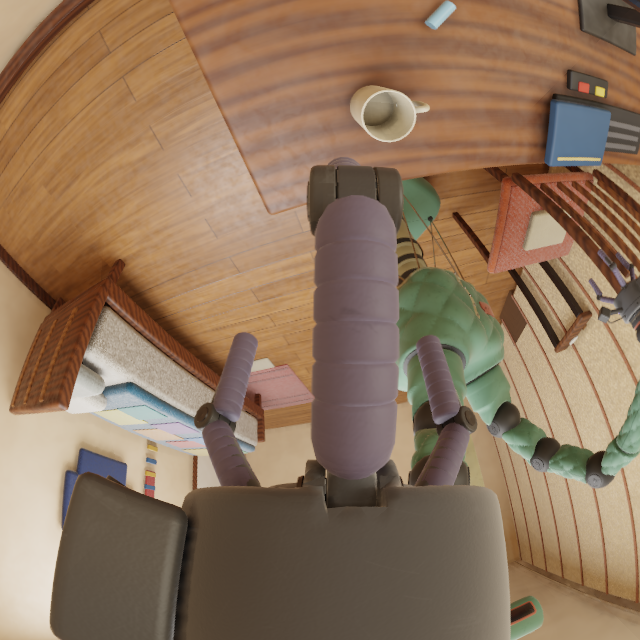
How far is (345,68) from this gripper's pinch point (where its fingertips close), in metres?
0.44

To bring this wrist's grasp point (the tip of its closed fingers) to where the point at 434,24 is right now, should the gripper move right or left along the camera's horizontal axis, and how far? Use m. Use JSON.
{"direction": "right", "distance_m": 0.170}

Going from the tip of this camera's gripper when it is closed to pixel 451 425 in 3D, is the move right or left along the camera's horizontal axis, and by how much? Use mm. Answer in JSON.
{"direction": "right", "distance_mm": 49}

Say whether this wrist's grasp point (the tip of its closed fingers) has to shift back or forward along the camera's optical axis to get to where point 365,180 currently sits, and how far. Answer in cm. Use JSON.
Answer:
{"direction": "back", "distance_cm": 8.8}

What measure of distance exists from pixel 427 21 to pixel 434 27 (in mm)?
15

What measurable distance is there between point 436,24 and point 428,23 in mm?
14

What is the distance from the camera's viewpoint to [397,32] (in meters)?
0.27

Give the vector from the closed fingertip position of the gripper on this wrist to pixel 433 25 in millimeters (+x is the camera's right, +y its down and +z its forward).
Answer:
(169, -452, 107)

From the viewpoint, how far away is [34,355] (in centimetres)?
107.9

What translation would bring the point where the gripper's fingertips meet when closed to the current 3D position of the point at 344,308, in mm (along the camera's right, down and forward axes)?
(-6, 8, -91)

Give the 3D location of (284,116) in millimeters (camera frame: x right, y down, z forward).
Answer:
(-60, -342, 384)

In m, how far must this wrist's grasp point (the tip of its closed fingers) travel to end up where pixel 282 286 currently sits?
1.64

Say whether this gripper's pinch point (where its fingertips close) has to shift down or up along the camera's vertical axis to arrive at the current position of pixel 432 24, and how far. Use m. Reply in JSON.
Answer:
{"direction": "up", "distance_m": 0.453}

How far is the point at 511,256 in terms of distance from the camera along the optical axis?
1032 millimetres

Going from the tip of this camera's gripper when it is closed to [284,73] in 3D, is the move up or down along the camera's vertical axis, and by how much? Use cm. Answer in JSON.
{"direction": "up", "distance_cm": 38.1}

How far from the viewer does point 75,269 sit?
1337mm

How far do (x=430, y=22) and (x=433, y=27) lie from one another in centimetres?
1.4

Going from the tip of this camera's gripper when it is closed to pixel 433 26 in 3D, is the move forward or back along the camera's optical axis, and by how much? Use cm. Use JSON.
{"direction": "forward", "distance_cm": 11.1}

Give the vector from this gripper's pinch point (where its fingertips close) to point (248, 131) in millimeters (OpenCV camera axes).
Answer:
(-132, -314, 266)

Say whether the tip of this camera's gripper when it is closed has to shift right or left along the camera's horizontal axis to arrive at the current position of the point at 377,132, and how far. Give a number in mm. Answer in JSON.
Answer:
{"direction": "right", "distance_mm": 84}
